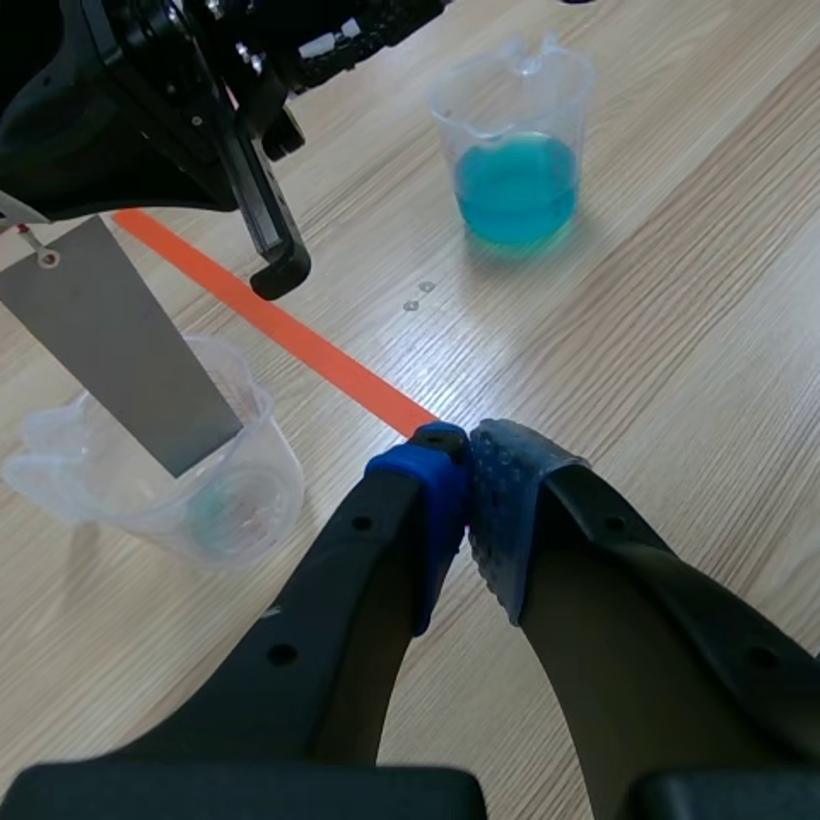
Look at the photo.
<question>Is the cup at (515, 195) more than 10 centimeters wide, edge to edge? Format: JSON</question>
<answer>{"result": false}</answer>
